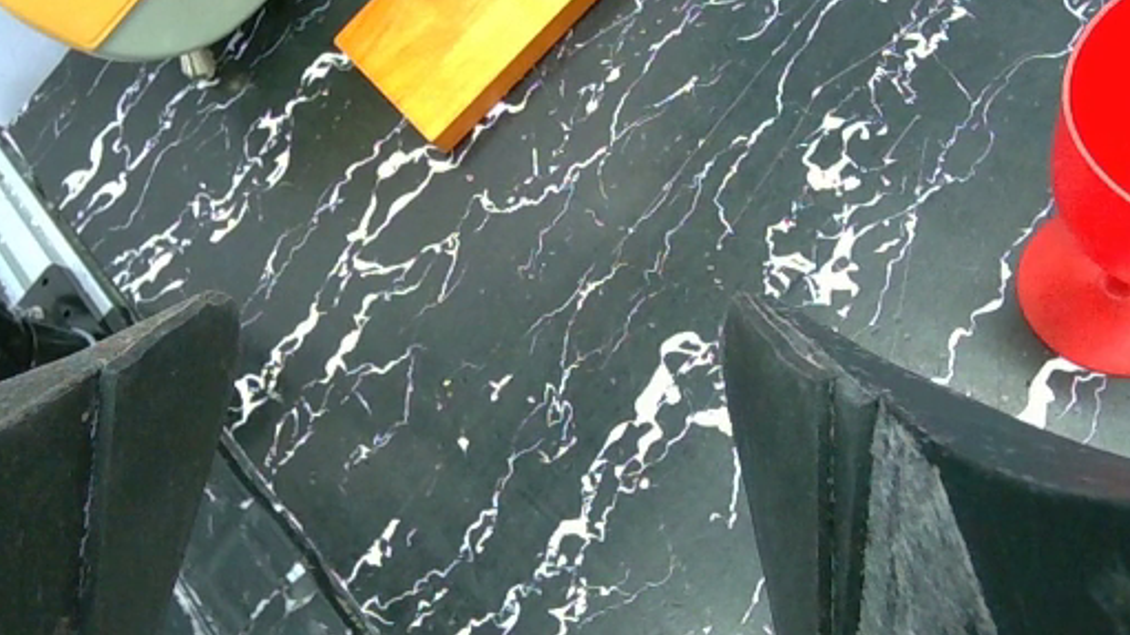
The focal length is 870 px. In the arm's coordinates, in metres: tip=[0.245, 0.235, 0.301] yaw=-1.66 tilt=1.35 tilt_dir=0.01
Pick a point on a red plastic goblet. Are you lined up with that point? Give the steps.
Red plastic goblet: pixel (1126, 277)
Spot straight below the gripper: (765, 499)
Error right in the image ≈ 0.133 m
Error up in the image ≈ 0.043 m
Image right, in the arm's axes = (cos(yaw), sin(yaw)) = (cos(-1.66), sin(-1.66)) = (-0.089, -0.996)
Image up, in the arm's axes = (-sin(yaw), cos(yaw)) = (0.996, -0.089)
Move = error right · image right + error up · image up = 0.133 · (-0.089, -0.996) + 0.043 · (0.996, -0.089) = (0.031, -0.136) m
Target = tip + move = (0.245, 0.235) + (0.031, -0.136) = (0.276, 0.099) m
Length of the move = √(0.031² + (-0.136)²) = 0.139 m
Lined up (within 0.02 m)? 0.139 ≥ 0.02, so no
